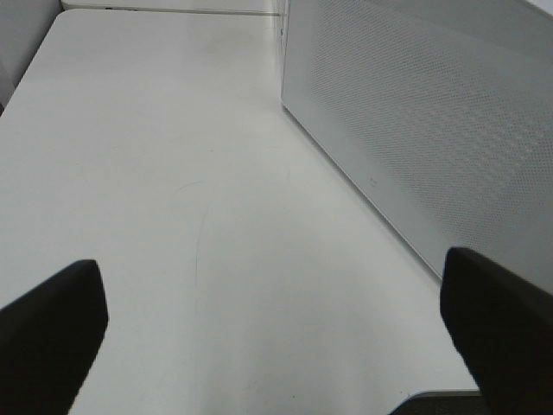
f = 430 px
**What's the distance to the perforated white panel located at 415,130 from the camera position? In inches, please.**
Somewhere near 13.8in.

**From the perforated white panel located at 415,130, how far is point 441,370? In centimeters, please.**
Looks like 19.8cm.

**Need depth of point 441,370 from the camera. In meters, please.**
0.352m from the camera.

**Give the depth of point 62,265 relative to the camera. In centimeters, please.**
Maybe 39.3cm.

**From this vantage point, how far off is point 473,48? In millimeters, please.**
It's roughly 279mm from the lens.

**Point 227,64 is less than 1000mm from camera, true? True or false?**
True

